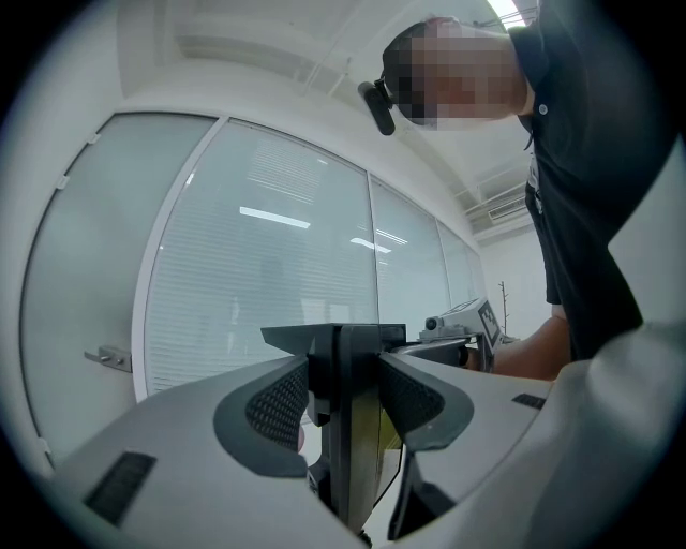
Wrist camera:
Ranking pixel (267, 276) and pixel (444, 251) by distance from the camera, which comes out farther?
Pixel (444, 251).

Ranking pixel (325, 213) and pixel (295, 303) by distance from the camera, which comes out farther?
Pixel (325, 213).

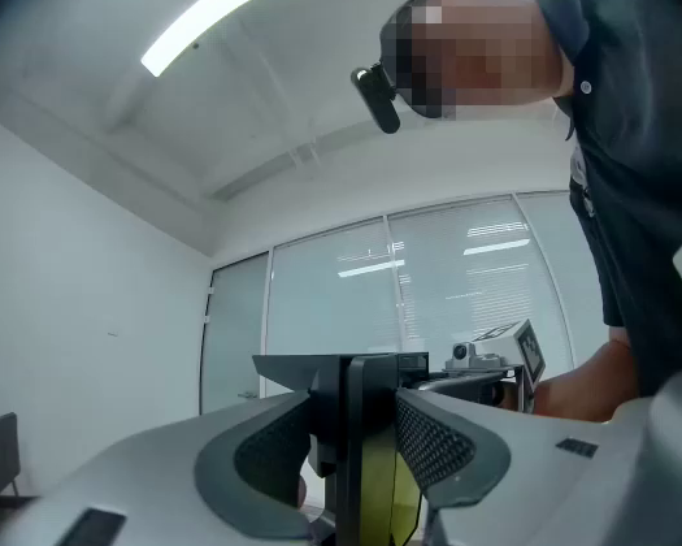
Ranking pixel (339, 177) and pixel (338, 261) by distance from the camera, which comes out farther?
Pixel (339, 177).

